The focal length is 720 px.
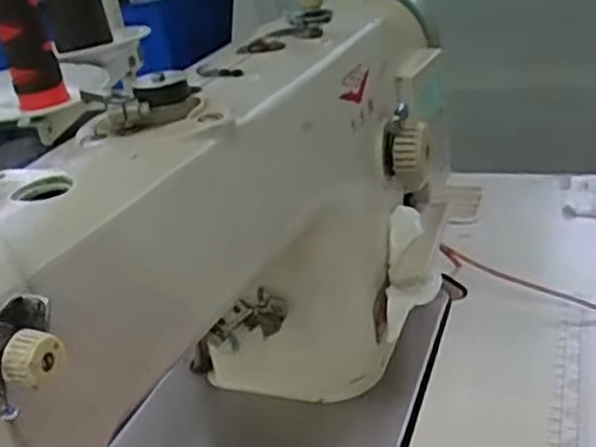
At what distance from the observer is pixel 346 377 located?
0.47 m

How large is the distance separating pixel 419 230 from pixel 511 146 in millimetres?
915

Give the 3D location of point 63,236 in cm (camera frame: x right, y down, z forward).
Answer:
(-7.6, 0.4, 23.3)

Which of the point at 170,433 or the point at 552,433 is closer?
the point at 552,433

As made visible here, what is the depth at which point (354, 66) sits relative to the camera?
443mm

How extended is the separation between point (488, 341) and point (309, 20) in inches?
10.04

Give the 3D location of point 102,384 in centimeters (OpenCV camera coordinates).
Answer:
(-6.3, 5.2, 23.5)

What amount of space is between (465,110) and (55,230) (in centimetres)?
119.4

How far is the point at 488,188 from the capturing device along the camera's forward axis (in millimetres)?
705

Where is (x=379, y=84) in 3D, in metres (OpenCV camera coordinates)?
(0.054, -0.093, 0.475)

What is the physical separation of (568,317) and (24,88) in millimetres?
432

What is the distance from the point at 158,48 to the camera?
5.569ft

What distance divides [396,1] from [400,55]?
12.3 centimetres

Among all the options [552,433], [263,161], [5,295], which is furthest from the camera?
[552,433]

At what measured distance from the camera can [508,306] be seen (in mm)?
540

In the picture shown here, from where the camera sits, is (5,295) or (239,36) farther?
(239,36)

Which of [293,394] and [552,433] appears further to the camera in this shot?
[293,394]

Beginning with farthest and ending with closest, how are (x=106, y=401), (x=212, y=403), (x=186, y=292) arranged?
(x=212, y=403) → (x=186, y=292) → (x=106, y=401)

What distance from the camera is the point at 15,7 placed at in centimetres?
50.8

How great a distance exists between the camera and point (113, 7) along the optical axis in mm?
725

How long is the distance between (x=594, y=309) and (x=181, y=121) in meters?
0.34

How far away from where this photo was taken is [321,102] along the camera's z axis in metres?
0.38

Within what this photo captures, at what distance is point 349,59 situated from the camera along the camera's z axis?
1.420 feet
